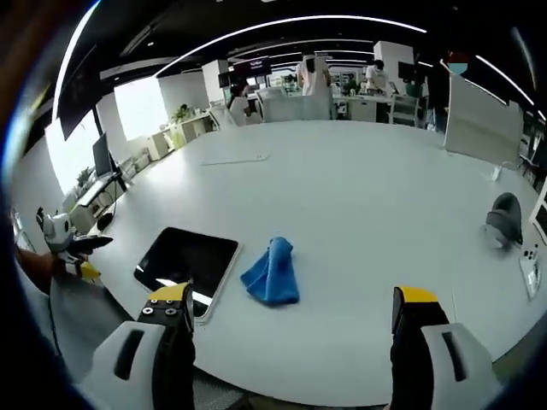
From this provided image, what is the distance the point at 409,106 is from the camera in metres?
2.067

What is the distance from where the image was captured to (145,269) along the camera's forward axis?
0.280 metres

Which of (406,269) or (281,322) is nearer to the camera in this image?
(281,322)

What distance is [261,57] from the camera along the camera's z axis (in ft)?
6.839

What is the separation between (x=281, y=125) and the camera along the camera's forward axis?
1.020m

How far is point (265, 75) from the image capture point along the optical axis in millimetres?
2324

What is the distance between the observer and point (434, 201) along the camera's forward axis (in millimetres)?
329

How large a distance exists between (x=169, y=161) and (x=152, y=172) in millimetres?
118

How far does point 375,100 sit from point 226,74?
2.780 m

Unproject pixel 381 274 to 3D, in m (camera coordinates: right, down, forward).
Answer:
(0.149, 0.102, 0.229)

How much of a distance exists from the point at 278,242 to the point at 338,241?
0.346ft

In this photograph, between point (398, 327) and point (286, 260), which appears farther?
point (286, 260)

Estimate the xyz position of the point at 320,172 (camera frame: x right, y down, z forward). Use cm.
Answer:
(10.5, -9.6, 48.7)

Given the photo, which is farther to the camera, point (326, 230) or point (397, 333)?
point (326, 230)

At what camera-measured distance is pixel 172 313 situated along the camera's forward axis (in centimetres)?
6.5

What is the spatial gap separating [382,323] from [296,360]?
12.0 centimetres

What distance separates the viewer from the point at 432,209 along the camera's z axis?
310 millimetres

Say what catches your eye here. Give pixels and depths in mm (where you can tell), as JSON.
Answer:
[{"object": "mirror", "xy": [188, 259]}, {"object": "cloth", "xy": [272, 273], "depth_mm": 236}]
